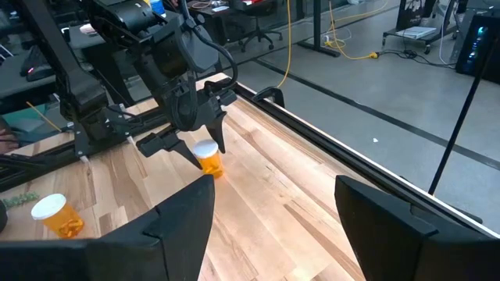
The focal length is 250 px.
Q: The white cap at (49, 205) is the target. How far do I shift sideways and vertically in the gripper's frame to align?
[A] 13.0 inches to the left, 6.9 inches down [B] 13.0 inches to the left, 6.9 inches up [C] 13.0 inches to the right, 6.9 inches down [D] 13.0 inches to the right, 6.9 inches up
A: A
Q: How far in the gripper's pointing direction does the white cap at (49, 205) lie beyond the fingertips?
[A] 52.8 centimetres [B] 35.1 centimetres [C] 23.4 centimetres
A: C
